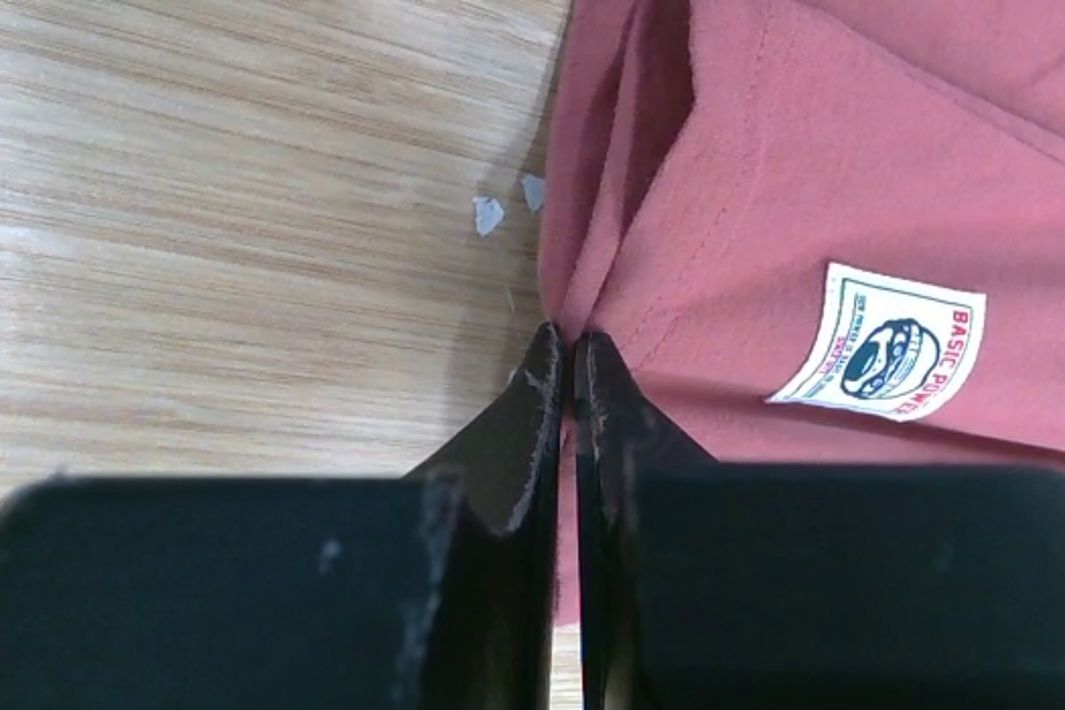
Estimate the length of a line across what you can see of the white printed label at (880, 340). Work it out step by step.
True span: about 3.1 cm
Edges: (866, 412), (894, 279)
Span in pixels = sqrt((894 - 866)^2 + (412 - 279)^2) = 136 px
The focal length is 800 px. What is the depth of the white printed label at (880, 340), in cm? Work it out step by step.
Distance = focal length * true span / span in pixels = 800 * 3.1 / 136 = 18.2 cm
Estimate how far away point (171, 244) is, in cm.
13.9
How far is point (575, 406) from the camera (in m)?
0.106
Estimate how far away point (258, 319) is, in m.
0.148
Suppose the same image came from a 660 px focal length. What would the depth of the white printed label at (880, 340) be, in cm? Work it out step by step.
Distance = focal length * true span / span in pixels = 660 * 3.1 / 136 = 15.0 cm
